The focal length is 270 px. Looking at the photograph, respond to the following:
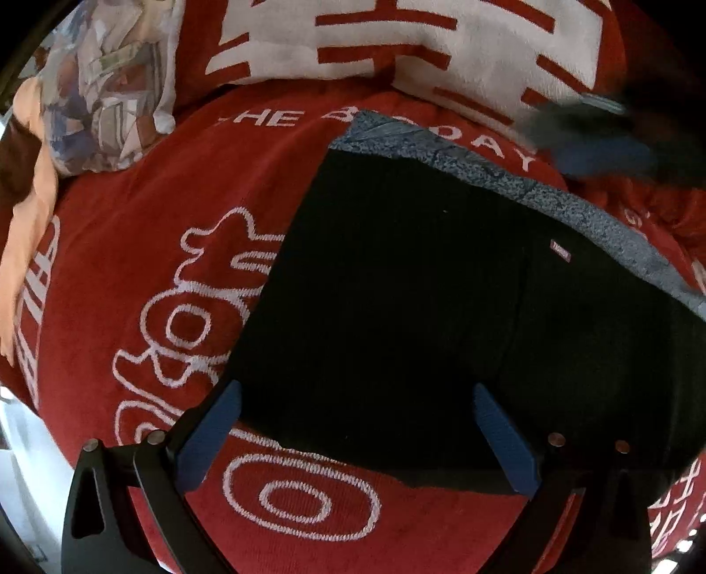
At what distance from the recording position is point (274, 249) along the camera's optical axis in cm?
14.2

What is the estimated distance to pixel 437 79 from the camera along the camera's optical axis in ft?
0.543

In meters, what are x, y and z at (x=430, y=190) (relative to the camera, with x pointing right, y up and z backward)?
(0.038, 0.055, -0.124)

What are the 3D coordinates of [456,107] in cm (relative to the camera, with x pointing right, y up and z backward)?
(9.4, 17.9, -19.3)

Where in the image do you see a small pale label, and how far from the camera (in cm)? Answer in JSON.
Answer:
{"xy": [560, 251], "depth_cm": 11.4}

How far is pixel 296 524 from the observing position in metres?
0.099

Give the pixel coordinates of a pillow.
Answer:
(111,87)

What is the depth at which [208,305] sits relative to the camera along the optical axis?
0.130 meters

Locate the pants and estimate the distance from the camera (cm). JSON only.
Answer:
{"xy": [423, 308], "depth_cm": 10.9}

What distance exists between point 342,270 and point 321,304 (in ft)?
0.057

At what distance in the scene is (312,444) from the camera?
103mm

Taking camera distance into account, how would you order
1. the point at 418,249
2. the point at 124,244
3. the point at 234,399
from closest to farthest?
the point at 234,399, the point at 418,249, the point at 124,244

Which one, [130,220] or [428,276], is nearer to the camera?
[428,276]

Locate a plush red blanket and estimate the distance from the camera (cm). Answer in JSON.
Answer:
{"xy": [133, 274], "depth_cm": 13.9}

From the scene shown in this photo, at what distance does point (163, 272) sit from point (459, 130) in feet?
0.813

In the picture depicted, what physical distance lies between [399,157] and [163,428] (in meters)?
0.196

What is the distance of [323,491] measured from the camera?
0.343ft

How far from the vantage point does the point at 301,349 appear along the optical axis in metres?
0.109

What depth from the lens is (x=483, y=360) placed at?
10.3cm

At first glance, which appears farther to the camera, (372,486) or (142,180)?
(142,180)

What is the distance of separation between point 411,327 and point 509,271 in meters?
0.055

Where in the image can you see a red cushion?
(397, 39)
